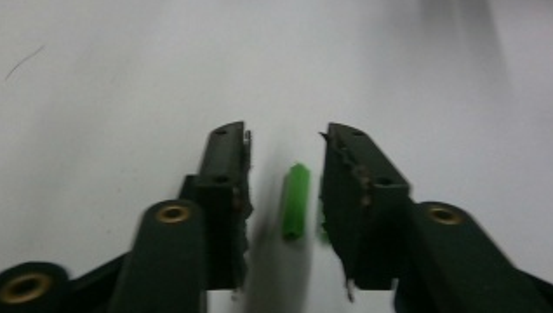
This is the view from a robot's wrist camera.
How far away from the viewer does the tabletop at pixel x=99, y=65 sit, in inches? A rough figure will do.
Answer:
6
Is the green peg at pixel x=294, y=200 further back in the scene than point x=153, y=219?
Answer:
yes
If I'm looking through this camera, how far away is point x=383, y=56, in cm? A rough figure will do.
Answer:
17
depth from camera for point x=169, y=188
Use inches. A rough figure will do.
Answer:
5
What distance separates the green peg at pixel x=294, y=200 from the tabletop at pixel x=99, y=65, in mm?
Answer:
93
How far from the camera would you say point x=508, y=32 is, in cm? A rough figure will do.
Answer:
20
